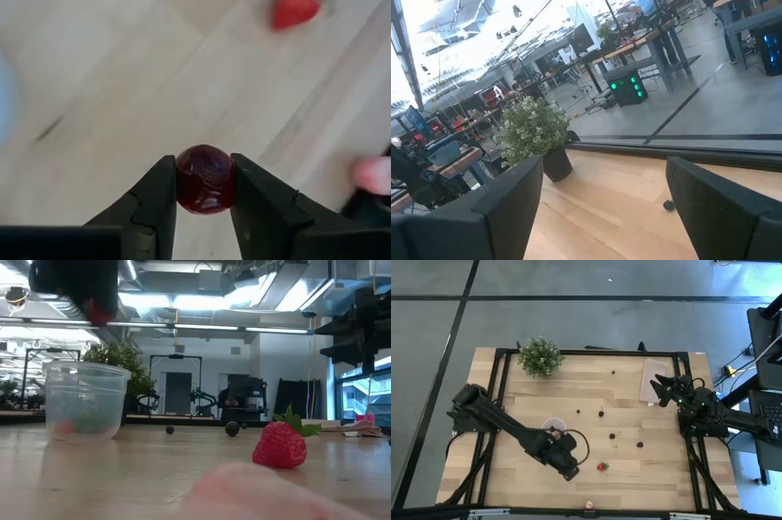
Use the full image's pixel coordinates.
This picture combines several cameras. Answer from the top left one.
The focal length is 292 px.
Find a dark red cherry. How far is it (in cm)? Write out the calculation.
Position in the image: (205, 179)
Edge pixels: (205, 144), (205, 213)
Span in pixels = 213 − 144 = 69 px
Real span ≈ 2.4 cm
Depth = focal length × real span ÷ span in pixels = 292 × 2.4 ÷ 69 = 10.2 cm
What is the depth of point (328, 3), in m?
0.245
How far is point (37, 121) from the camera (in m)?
0.204
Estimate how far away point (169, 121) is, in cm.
22.3
